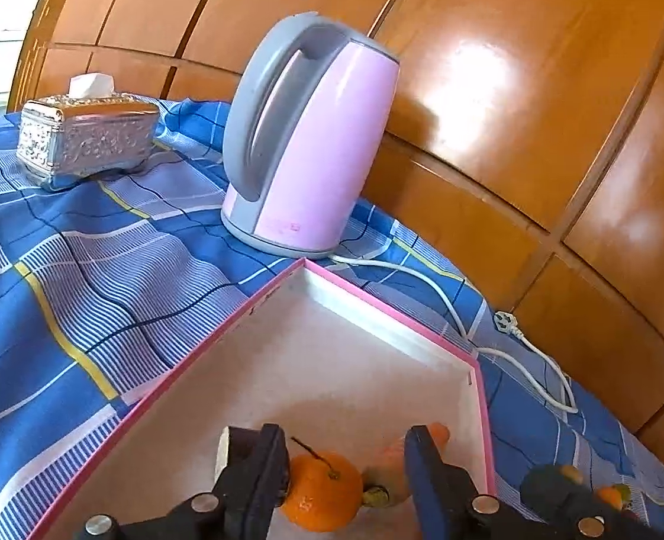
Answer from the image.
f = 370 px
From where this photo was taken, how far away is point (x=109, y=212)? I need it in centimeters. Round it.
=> 33 centimeters
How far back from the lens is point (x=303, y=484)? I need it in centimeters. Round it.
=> 13 centimeters
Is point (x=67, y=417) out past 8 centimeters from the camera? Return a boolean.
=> true
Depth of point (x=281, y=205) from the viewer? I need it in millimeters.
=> 351 millimeters
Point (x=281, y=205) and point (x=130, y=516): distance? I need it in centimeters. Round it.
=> 29 centimeters
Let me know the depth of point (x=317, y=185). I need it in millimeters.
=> 351 millimeters
